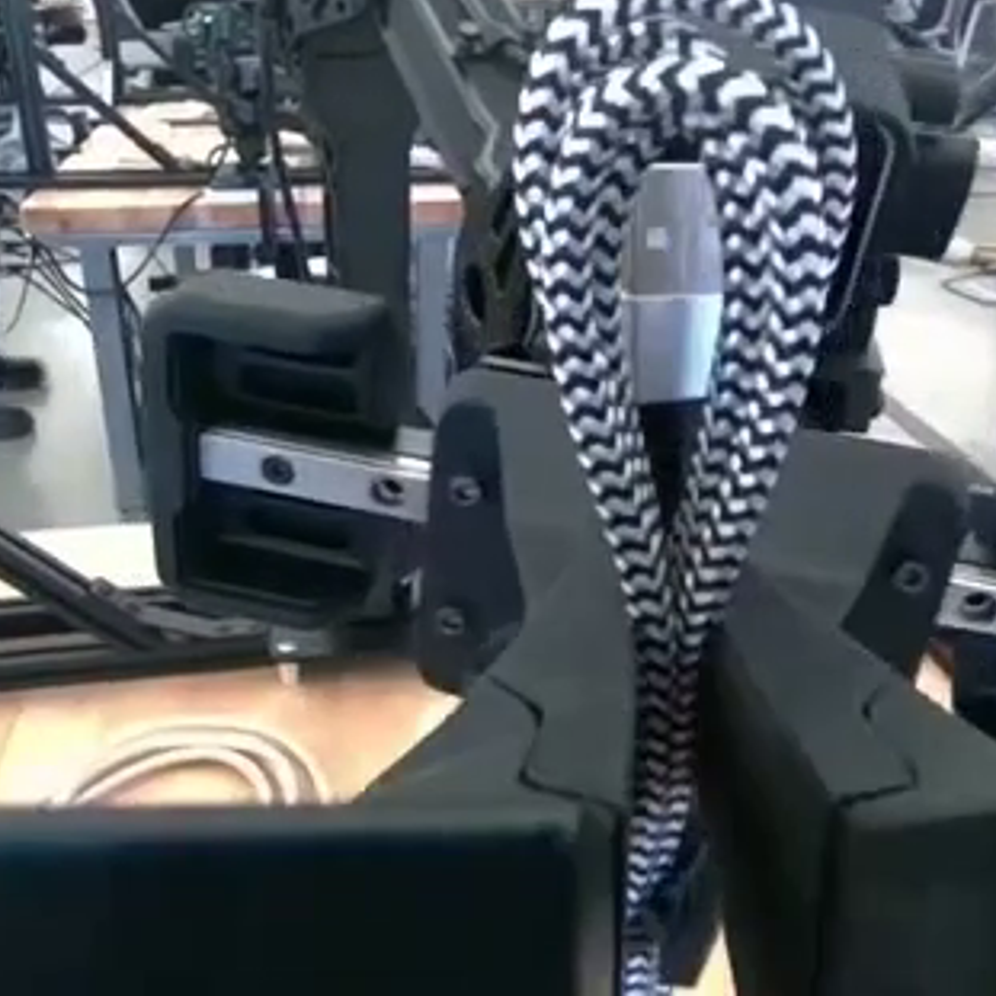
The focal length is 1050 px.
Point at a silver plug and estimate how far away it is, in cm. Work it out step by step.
Pixel: (664, 293)
Opposite edges: (672, 164), (672, 405)
Size in pixels = 405 - 164 = 241 px
Real size ~ 2.0 cm
Depth = focal length * real size / size in pixels = 1050 * 2.0 / 241 = 8.7 cm
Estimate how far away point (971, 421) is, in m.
3.097
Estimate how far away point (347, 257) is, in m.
0.545
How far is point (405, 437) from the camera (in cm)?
19.3
